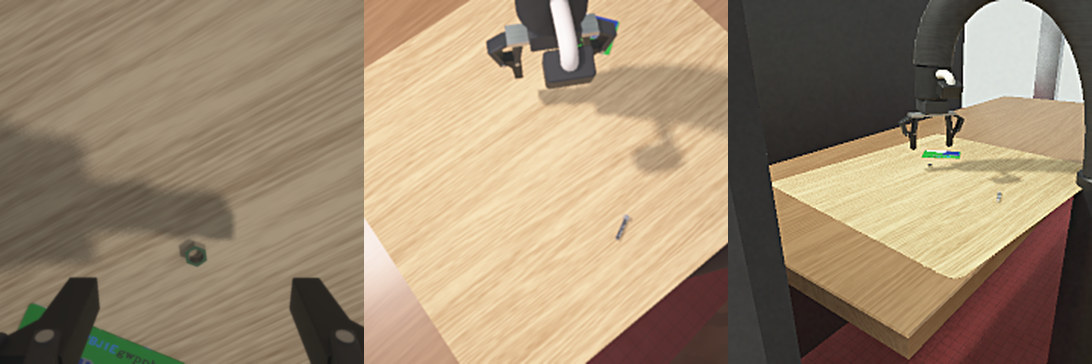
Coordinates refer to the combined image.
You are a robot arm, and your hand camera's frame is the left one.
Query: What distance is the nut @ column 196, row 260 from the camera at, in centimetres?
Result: Looks like 16.9 centimetres.
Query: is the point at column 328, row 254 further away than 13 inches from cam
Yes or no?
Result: No
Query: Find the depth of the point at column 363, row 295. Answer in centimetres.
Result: 17.6 centimetres or so.
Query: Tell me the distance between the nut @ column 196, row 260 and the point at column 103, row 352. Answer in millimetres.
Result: Around 71 millimetres.
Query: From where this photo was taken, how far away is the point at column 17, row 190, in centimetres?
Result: Maybe 16.3 centimetres.
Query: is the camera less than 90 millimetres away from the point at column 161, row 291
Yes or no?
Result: No
